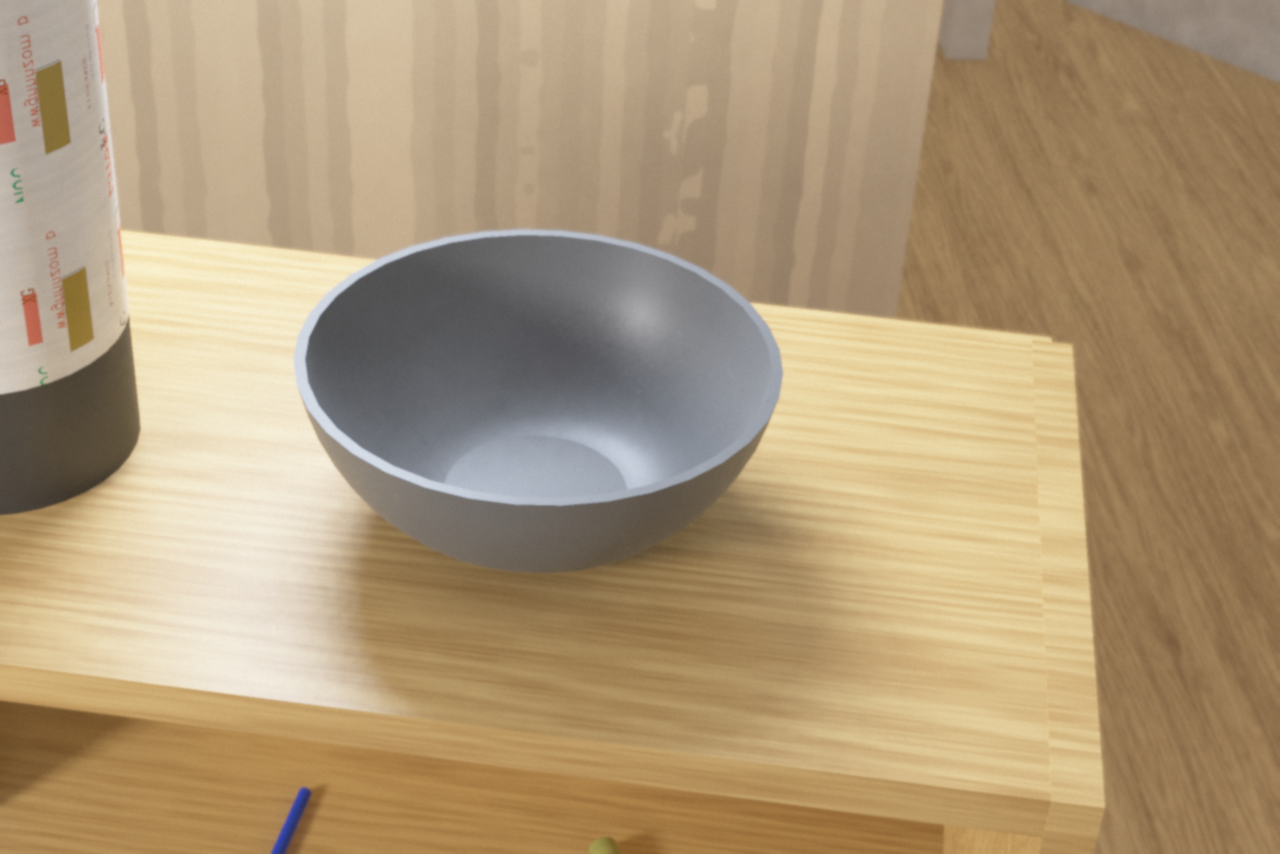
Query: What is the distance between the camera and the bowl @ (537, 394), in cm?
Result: 61.6
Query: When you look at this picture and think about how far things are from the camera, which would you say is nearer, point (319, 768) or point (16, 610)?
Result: point (16, 610)
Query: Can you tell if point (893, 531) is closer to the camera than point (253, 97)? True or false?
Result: True
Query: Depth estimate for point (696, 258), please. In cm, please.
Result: 126.6
